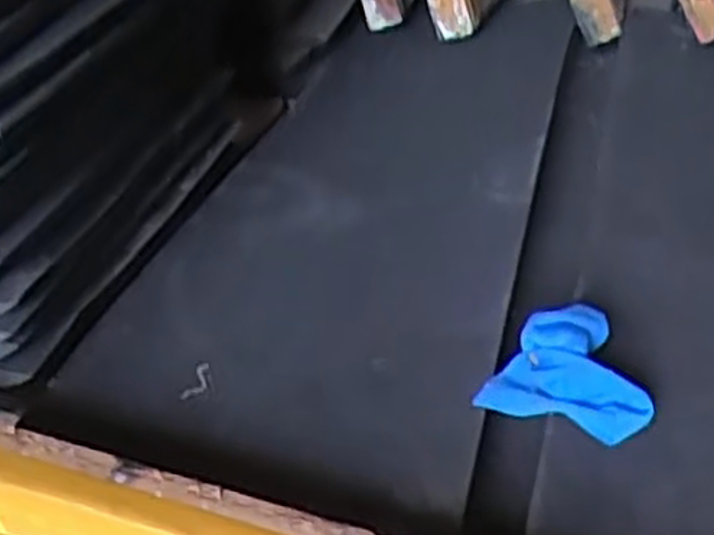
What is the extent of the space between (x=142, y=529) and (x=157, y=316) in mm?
187

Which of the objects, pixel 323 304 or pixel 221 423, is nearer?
pixel 221 423

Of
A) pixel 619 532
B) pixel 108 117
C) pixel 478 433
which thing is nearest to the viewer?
pixel 619 532

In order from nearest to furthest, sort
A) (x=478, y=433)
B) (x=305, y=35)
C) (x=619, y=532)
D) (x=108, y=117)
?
(x=619, y=532) → (x=478, y=433) → (x=108, y=117) → (x=305, y=35)

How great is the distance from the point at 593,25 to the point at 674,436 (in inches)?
21.20

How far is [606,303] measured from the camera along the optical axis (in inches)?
24.21

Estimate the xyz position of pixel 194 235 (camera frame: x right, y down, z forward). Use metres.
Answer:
(-0.108, -0.021, 0.675)

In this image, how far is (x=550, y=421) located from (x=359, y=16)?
22.36 inches

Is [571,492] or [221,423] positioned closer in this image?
[571,492]

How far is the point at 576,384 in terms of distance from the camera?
53.1cm

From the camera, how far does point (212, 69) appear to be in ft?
2.350

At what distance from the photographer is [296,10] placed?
2.895 feet

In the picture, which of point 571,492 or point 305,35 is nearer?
point 571,492

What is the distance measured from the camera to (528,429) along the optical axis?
0.538 m

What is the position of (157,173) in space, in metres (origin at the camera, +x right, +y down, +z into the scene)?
(-0.128, -0.061, 0.660)

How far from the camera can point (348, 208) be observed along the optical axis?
71.3 cm

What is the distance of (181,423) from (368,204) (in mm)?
240

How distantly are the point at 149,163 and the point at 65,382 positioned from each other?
0.540 feet

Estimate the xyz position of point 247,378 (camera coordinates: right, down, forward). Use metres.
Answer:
(-0.062, 0.063, 0.574)

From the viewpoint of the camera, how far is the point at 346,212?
2.321 feet

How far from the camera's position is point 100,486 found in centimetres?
45.6

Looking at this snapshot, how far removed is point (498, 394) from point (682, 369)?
11.3 cm

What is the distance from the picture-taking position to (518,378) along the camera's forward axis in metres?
0.554
